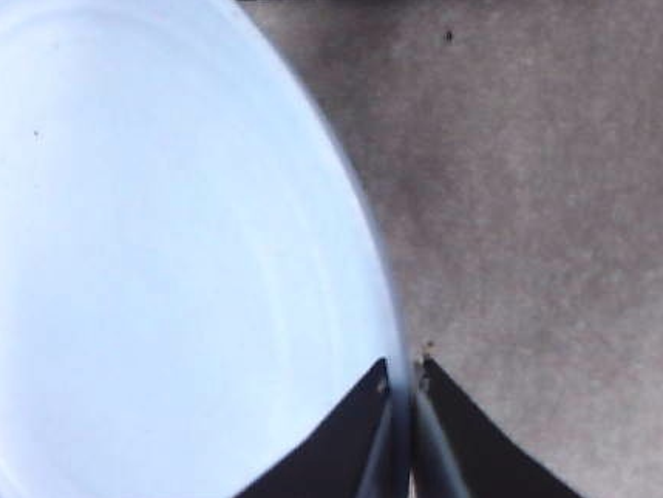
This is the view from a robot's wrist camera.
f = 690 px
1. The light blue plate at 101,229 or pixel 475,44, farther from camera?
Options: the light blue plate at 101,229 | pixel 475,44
pixel 475,44
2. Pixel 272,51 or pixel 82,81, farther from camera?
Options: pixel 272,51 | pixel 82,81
pixel 82,81
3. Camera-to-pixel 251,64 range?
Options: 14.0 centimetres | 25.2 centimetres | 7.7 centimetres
14.0 centimetres
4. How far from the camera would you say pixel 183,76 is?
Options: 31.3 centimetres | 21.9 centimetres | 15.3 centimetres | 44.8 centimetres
15.3 centimetres
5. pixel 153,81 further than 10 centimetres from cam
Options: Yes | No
Yes
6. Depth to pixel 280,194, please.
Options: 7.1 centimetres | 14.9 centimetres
14.9 centimetres
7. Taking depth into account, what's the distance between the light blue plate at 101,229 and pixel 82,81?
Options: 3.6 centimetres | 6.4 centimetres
3.6 centimetres
